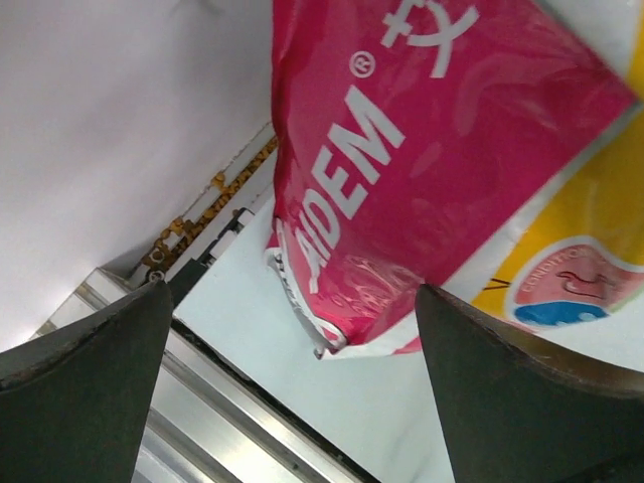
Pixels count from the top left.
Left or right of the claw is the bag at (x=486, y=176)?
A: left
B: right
B
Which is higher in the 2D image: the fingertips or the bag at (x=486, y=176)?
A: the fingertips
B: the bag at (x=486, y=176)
B
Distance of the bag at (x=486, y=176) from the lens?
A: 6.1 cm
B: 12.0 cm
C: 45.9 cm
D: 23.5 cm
B
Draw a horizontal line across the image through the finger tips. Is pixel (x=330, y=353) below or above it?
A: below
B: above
A
